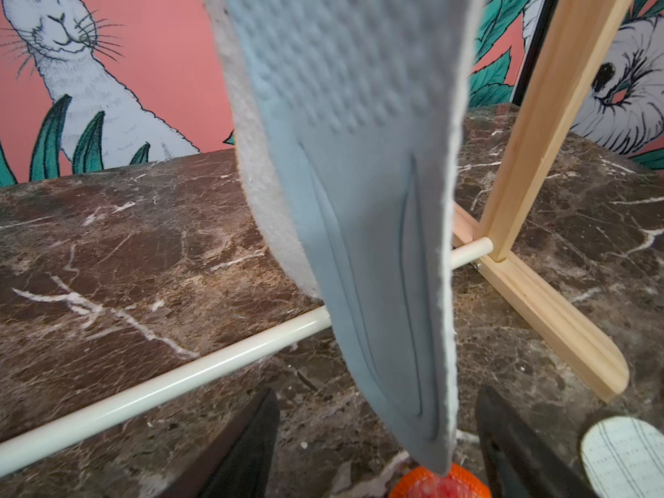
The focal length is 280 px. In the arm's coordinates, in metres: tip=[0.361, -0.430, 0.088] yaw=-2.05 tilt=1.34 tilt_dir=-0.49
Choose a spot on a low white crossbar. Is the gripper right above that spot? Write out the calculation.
Low white crossbar: at (155, 392)
Spot straight below the gripper: (367, 462)
Error right in the picture ≈ -0.109 m
Error up in the picture ≈ 0.022 m
Picture right, in the arm's axes = (cos(yaw), sin(yaw)) = (cos(-2.05), sin(-2.05)) = (-0.461, -0.887)
Picture up, in the arm's axes = (-sin(yaw), cos(yaw)) = (0.887, -0.461)
Move = error right × picture right + error up × picture up = -0.109 × (-0.461, -0.887) + 0.022 × (0.887, -0.461) = (0.070, 0.087) m
Target = tip + move = (0.361, -0.430) + (0.070, 0.087) = (0.431, -0.343) m
Distance to move = √(0.070² + 0.087²) = 0.112 m
Lined up (within 0.02 m)? 0.112 ≥ 0.02, so no
